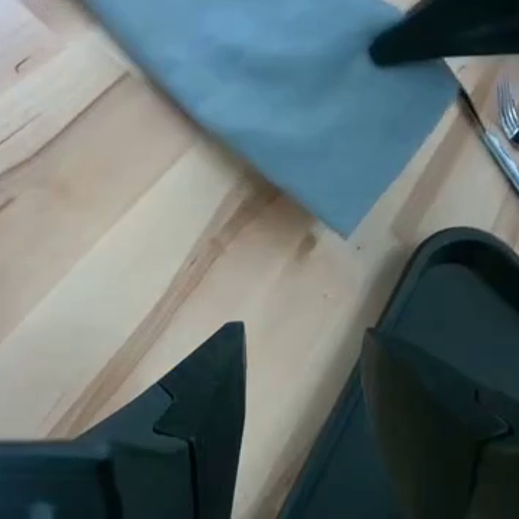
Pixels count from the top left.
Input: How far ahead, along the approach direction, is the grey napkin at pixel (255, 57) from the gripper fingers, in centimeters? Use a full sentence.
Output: The forward offset of the grey napkin at pixel (255, 57) from the gripper's fingertips along the approach axis is 20.2 cm.
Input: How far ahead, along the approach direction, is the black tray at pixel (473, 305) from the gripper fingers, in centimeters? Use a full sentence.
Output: The forward offset of the black tray at pixel (473, 305) from the gripper's fingertips along the approach axis is 21.1 cm.
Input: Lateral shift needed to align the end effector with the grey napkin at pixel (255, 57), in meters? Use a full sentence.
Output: I need to move sideways to line up with the grey napkin at pixel (255, 57), and the move is 0.014 m to the left.
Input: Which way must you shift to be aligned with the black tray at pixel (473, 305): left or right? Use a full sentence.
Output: Measured against the claw, the black tray at pixel (473, 305) lies right.
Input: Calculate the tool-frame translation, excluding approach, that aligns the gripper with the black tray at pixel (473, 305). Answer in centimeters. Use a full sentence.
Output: It's 14.0 cm to the right and 8.9 cm down in the gripper's frame.
